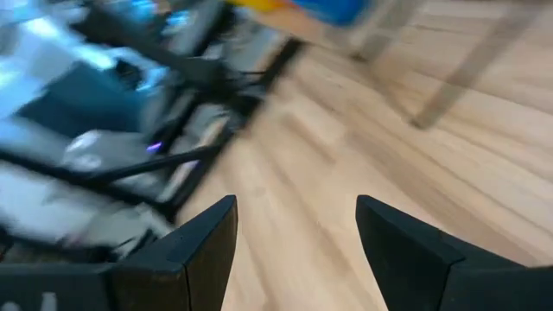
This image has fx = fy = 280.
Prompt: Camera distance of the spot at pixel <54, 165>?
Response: 638 mm

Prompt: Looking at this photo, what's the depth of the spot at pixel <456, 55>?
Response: 365 mm

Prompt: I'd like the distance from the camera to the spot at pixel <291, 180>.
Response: 501 mm

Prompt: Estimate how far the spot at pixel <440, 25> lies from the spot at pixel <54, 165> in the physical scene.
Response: 810 mm

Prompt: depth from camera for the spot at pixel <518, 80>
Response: 299 mm

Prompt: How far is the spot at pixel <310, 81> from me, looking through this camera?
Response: 591 mm

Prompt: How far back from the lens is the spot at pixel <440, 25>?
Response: 405 mm

